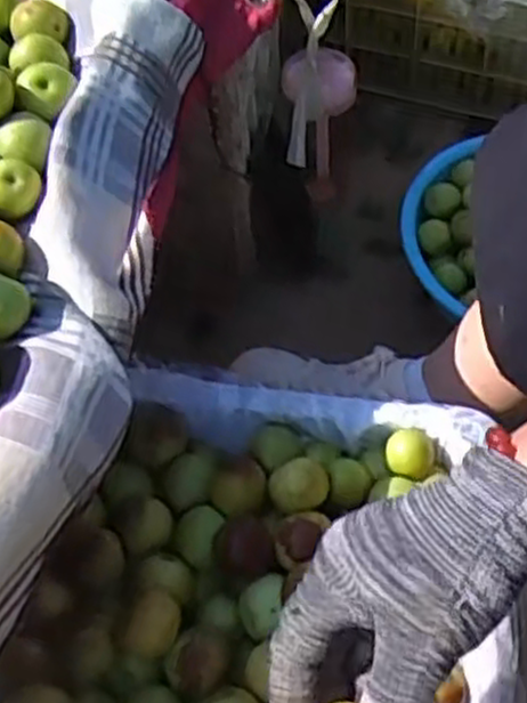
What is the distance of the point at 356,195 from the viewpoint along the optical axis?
0.98 metres

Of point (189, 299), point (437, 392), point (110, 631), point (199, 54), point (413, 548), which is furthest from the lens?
point (189, 299)

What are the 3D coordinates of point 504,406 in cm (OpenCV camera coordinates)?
(17.6, 4.0, 63.3)

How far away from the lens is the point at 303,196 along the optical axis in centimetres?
96.7

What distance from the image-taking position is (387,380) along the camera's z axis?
697mm

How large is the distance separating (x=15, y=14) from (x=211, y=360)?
1.450 feet

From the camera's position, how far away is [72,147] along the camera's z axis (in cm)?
47.7

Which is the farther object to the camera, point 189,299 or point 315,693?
point 189,299

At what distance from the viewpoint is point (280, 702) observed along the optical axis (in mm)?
360

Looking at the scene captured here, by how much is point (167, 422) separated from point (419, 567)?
256 millimetres

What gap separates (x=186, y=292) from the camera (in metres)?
0.85

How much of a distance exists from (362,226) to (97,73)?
496mm

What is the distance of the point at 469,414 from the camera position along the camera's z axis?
1.773 ft

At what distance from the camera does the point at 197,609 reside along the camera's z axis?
52.1 cm

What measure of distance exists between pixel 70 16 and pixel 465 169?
0.45 meters

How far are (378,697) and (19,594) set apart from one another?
0.558 ft

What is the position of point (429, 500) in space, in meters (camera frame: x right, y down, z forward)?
(0.064, 0.057, 0.340)

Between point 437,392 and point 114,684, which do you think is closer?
point 114,684

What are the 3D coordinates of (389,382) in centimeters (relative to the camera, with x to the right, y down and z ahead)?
(10.0, 2.5, 69.5)

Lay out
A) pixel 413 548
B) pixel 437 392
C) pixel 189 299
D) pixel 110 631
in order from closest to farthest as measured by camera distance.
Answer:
pixel 413 548, pixel 110 631, pixel 437 392, pixel 189 299

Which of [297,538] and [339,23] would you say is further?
[339,23]

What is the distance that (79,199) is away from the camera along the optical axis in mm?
465

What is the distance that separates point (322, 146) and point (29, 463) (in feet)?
1.97
